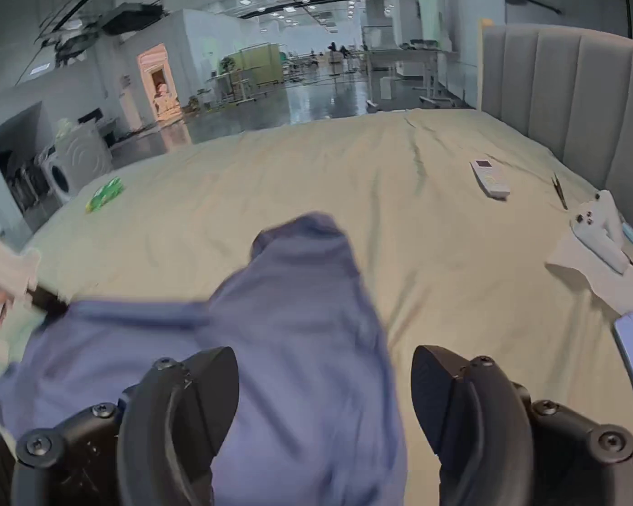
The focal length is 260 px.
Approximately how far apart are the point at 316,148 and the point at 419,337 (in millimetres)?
547

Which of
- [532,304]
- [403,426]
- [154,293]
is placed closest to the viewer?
[403,426]

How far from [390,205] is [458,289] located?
18.6 centimetres

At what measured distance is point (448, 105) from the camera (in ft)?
8.599

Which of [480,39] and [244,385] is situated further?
[480,39]

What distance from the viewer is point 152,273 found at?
14.90 inches

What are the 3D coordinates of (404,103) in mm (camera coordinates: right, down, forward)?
(1119, -1912, 2812)

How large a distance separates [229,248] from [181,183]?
0.398 metres

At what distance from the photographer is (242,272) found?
340mm

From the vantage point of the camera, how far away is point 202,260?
0.381m

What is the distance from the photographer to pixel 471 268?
0.281m

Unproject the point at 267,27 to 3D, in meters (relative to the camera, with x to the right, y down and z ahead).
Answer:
(-1.358, -5.813, 4.900)

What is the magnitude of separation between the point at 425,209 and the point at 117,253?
60.3cm

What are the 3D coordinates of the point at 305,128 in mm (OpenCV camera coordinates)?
(-41, -425, 813)

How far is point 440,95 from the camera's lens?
3.001 metres

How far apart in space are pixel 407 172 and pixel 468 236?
209 mm

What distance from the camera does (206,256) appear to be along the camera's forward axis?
385mm

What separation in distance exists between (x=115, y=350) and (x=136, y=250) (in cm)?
23.2

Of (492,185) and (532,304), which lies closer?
(532,304)

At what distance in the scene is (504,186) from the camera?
0.374 m

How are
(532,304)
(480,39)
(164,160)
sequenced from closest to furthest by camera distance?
(532,304)
(480,39)
(164,160)

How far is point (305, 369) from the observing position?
23.1cm

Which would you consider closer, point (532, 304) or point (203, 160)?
point (532, 304)
